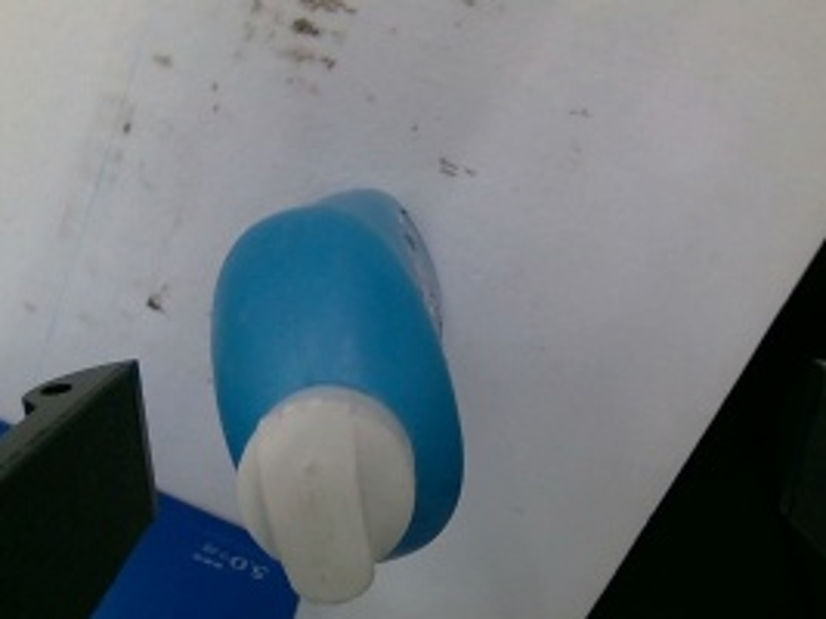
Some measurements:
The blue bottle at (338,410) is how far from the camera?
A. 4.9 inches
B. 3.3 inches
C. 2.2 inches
A. 4.9 inches
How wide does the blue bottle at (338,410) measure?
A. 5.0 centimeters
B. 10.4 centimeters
A. 5.0 centimeters
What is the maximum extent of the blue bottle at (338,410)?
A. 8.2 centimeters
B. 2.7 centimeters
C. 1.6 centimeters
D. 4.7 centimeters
A. 8.2 centimeters
